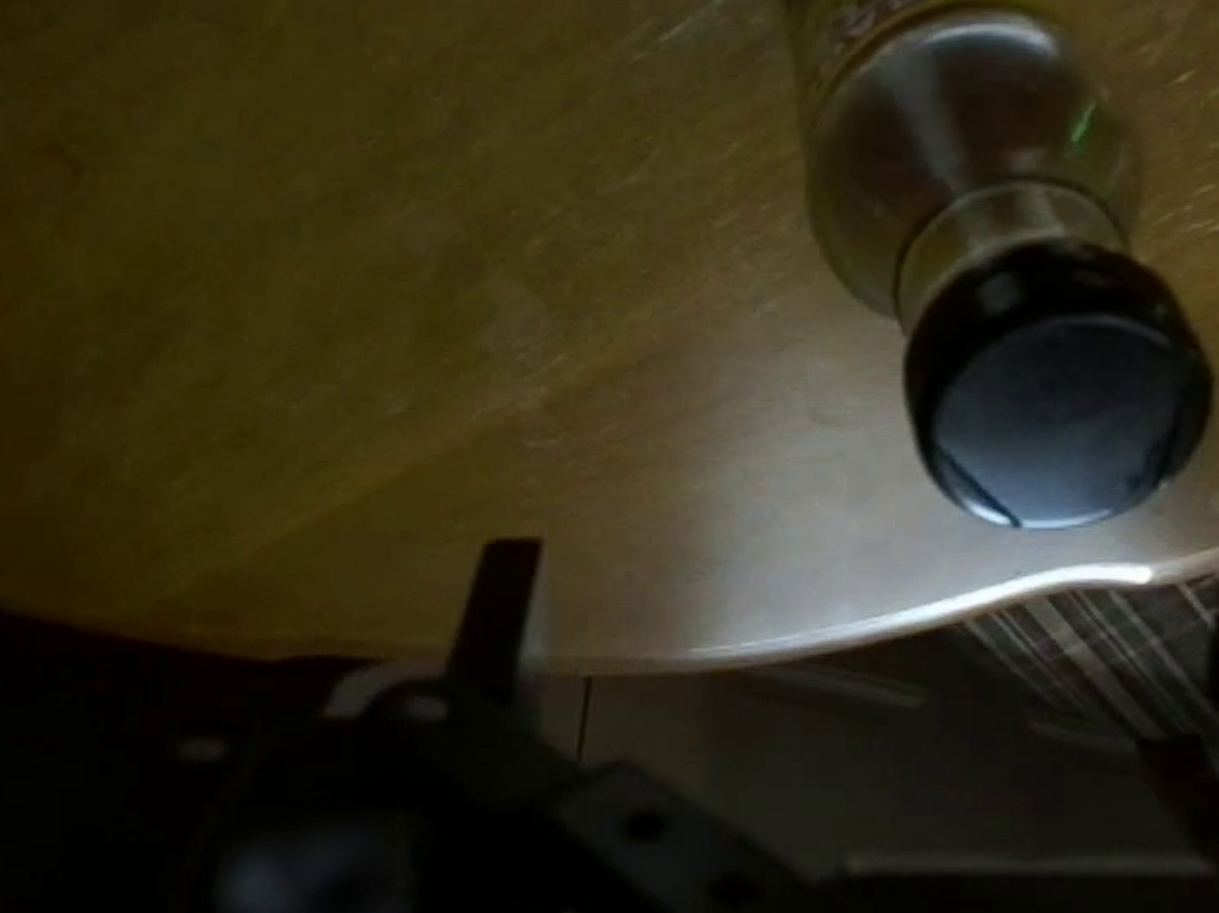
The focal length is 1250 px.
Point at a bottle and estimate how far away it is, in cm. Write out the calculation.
Position in the image: (973, 174)
Endpoints: (840, 279), (1131, 140)
Size in the image = √((1131 - 840)² + (279 - 140)²) = 322 px
Actual size ≈ 5.7 cm
Distance = focal length × actual size / size in the image = 1250 × 5.7 / 322 = 22.1 cm
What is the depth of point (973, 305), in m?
0.179
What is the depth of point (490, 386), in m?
0.417
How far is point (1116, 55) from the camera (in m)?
0.338
